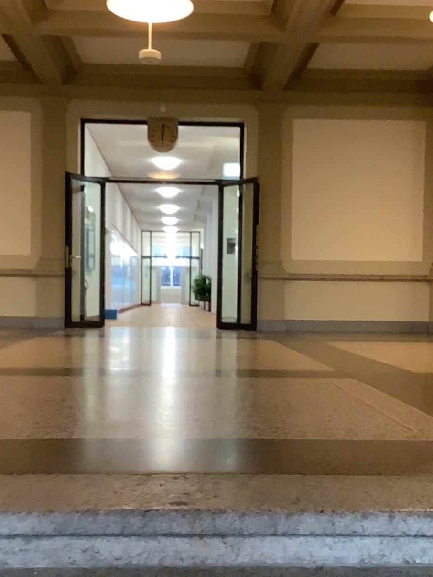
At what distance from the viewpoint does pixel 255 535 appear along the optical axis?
1936mm

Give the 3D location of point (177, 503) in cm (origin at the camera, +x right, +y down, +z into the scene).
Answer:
(-10, 55, 196)

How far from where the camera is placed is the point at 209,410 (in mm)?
3322

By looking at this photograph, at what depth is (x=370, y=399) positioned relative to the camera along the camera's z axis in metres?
3.63

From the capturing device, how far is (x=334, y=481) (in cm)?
217

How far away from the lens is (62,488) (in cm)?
206

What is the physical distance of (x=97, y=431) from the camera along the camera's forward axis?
285cm

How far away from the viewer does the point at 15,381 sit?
4.01 meters

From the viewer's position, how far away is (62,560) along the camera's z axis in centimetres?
188

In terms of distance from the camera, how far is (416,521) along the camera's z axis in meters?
1.96
